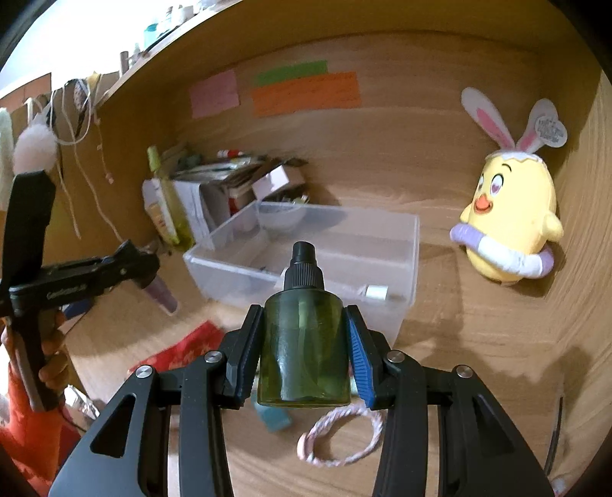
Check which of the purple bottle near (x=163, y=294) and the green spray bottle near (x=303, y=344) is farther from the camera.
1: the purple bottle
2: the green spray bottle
1
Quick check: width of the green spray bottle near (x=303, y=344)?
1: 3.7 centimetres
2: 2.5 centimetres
1
